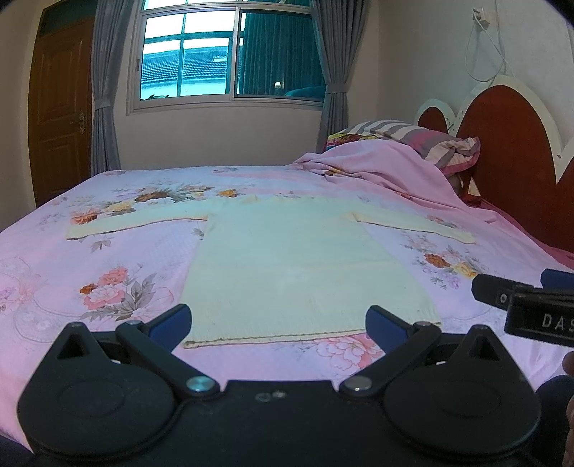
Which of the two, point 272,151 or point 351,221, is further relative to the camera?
point 272,151

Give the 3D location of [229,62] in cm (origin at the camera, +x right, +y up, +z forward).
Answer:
(-41.9, 145.3, 174.3)

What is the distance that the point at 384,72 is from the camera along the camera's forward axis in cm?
174.6

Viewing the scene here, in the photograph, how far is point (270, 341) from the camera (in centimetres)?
28.9

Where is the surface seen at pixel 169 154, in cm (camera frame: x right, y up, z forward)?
(-88.7, 71.0, 188.3)

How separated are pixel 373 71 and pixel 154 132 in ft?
6.19

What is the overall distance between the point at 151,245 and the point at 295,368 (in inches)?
14.79

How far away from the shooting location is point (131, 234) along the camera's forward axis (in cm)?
52.1

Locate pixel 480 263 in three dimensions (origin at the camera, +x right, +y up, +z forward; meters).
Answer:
(0.454, -0.043, 0.484)

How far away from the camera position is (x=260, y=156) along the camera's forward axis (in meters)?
2.02

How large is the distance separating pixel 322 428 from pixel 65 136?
262.4 centimetres

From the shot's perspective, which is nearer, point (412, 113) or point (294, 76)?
point (412, 113)

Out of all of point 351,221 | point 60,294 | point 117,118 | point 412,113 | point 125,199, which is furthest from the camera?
point 117,118

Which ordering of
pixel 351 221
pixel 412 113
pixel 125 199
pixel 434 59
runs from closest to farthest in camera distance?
pixel 351 221 < pixel 125 199 < pixel 434 59 < pixel 412 113

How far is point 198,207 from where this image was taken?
68.7 cm

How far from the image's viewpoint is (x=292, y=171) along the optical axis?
4.112 ft

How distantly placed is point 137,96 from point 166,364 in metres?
2.31

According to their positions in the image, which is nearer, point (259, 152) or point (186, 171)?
point (186, 171)

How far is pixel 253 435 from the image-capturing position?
0.04m

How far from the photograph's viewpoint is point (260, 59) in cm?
177.0

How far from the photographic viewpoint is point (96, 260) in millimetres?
413

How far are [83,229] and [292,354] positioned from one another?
1.961 ft

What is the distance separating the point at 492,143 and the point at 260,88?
1720 millimetres
